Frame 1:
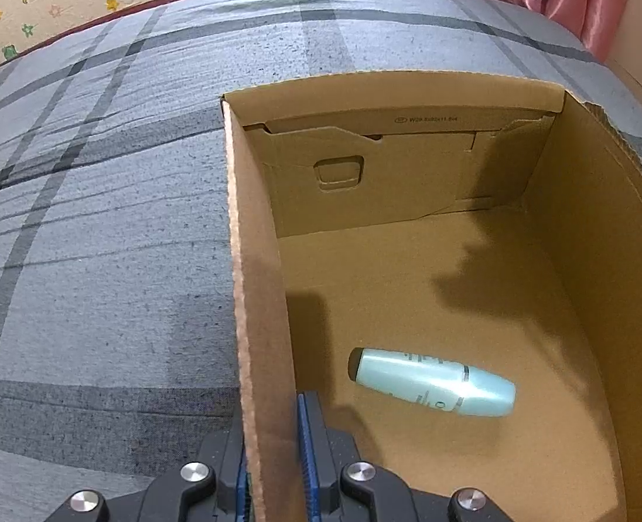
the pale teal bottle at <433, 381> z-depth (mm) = 164
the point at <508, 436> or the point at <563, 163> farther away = point at <563, 163>
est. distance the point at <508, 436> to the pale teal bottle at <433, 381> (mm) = 65
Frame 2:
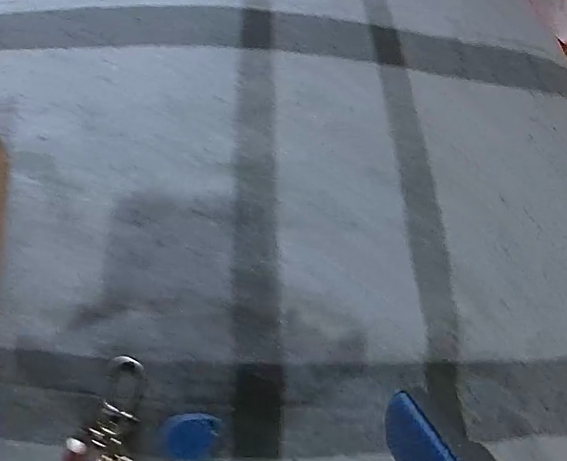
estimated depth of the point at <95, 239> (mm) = 271
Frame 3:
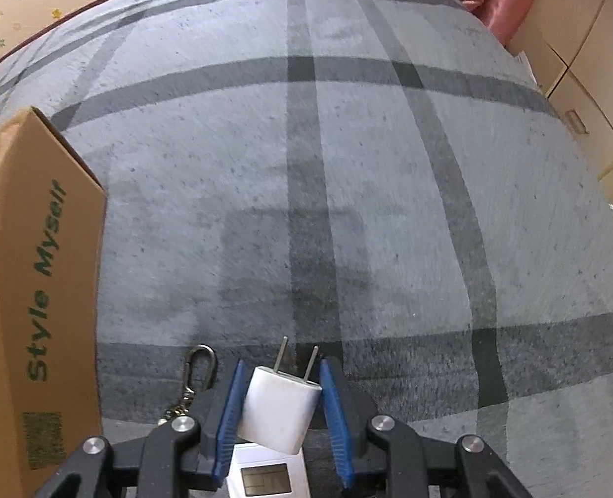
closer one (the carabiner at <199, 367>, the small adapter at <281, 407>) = small adapter
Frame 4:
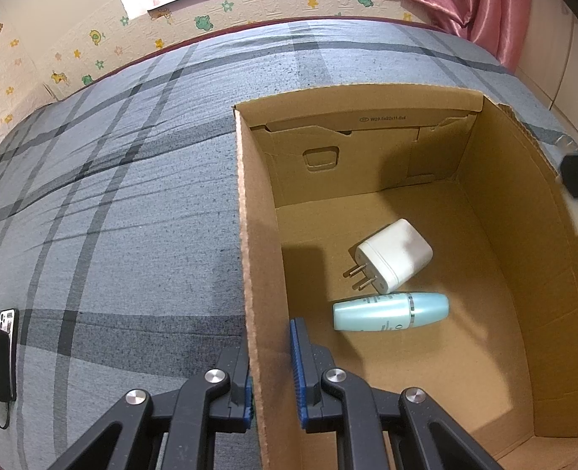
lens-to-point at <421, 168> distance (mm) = 227
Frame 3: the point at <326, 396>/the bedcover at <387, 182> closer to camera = point at <326, 396>
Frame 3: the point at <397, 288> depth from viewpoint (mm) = 186
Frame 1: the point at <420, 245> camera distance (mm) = 241
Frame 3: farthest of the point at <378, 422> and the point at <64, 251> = point at <64, 251>
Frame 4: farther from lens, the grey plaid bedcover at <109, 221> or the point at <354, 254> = grey plaid bedcover at <109, 221>
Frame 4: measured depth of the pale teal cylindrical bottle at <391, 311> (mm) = 160
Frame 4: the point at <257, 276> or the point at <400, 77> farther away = point at <400, 77>
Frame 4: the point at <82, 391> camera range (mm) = 158
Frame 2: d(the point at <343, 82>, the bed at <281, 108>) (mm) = 62
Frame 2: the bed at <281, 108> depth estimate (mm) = 338
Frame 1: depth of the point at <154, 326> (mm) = 209
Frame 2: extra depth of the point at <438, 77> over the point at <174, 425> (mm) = 156
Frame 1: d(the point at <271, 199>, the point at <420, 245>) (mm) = 104
